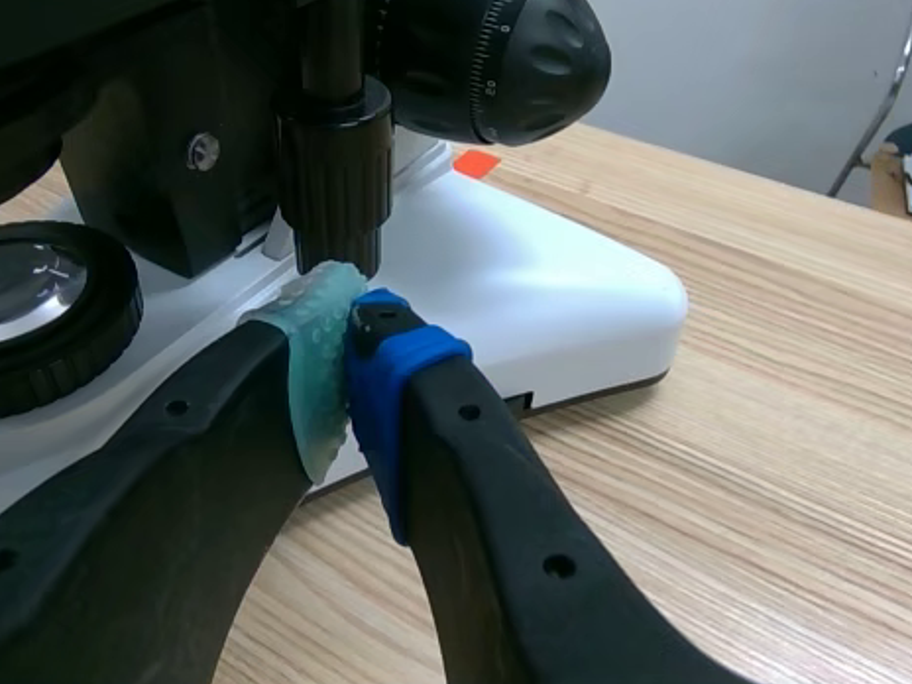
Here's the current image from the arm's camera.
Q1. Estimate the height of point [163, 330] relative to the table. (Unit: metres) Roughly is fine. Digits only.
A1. 0.07

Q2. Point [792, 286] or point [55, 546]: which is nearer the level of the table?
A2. point [792, 286]

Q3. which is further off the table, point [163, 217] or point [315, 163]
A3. point [315, 163]

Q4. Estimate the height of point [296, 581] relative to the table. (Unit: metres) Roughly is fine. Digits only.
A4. 0.00

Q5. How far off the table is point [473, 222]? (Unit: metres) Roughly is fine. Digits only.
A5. 0.06

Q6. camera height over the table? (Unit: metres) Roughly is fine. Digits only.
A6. 0.21

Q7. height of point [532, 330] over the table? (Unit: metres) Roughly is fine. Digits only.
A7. 0.04

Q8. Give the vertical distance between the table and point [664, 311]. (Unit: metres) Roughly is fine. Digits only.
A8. 0.04

